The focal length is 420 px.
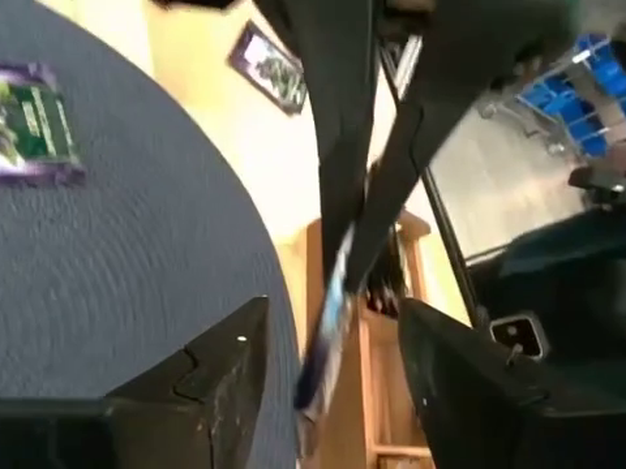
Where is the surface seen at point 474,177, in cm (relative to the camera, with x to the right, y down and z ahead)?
(103.0, -36.3, 274.6)

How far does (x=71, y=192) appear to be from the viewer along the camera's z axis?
8.33 inches

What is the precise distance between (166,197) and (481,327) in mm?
365

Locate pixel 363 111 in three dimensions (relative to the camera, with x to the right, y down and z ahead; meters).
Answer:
(0.013, -0.032, 0.112)

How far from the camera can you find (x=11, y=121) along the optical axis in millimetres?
201

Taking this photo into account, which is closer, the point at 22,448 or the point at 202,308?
the point at 22,448

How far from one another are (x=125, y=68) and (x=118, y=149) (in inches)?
2.43

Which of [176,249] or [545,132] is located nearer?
[176,249]

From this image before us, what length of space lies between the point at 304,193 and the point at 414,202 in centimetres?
17.3

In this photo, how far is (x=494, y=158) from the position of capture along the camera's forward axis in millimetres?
3126

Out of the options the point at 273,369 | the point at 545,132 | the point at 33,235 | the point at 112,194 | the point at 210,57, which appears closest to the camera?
the point at 33,235

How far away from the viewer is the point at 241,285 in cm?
26.7

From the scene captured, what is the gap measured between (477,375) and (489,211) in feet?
9.390

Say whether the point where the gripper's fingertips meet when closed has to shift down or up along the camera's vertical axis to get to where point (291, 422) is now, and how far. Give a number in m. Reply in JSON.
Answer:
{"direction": "down", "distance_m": 0.094}

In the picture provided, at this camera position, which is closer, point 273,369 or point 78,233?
point 78,233

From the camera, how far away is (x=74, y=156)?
0.719 ft

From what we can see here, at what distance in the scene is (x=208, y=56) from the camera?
1.053 feet

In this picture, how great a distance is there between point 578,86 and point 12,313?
12.588 feet

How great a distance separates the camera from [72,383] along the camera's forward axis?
0.595ft

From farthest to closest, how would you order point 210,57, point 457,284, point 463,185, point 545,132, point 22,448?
point 545,132 → point 463,185 → point 457,284 → point 210,57 → point 22,448

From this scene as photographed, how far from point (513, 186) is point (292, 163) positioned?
3.188 meters

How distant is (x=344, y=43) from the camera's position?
0.350ft

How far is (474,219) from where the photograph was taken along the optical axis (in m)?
2.511

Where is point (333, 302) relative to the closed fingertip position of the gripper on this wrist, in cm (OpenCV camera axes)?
(0.0, -0.1, 0.9)

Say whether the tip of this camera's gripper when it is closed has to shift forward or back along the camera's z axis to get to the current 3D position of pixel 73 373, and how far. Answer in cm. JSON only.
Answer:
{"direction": "forward", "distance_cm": 7.4}

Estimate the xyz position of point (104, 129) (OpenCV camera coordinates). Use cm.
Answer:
(-12.0, -6.0, 23.8)

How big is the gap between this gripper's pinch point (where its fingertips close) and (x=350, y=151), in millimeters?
43
